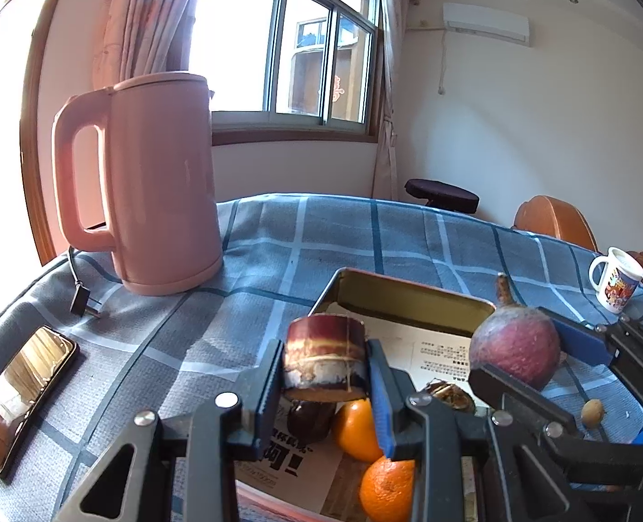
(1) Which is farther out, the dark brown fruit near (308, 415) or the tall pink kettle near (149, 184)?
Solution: the tall pink kettle
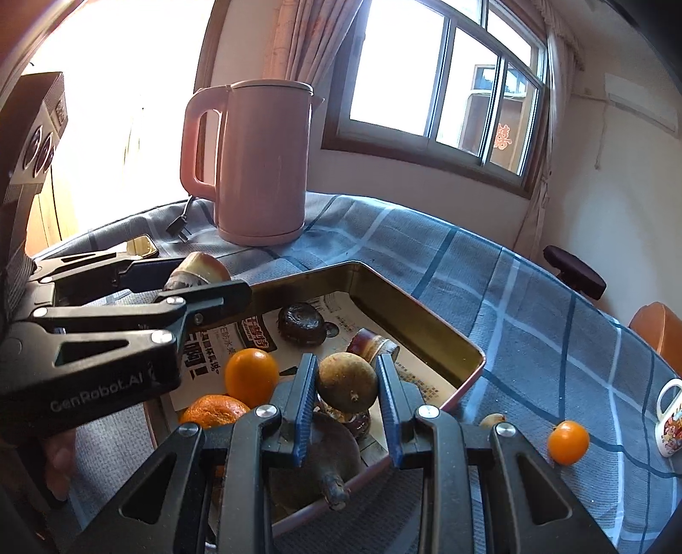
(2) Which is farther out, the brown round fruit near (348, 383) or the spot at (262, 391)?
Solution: the spot at (262, 391)
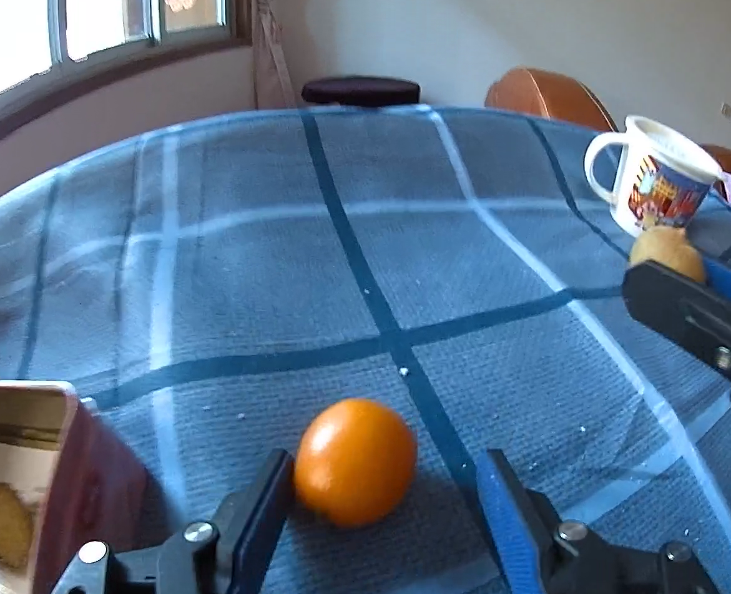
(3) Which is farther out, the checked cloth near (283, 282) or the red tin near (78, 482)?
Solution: the checked cloth
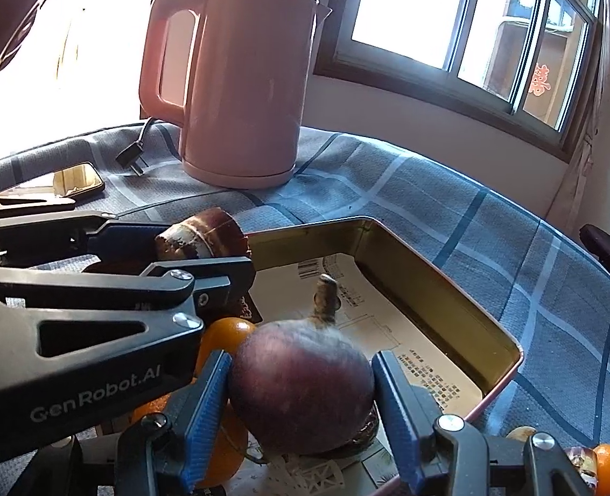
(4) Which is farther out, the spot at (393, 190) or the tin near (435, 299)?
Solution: the spot at (393, 190)
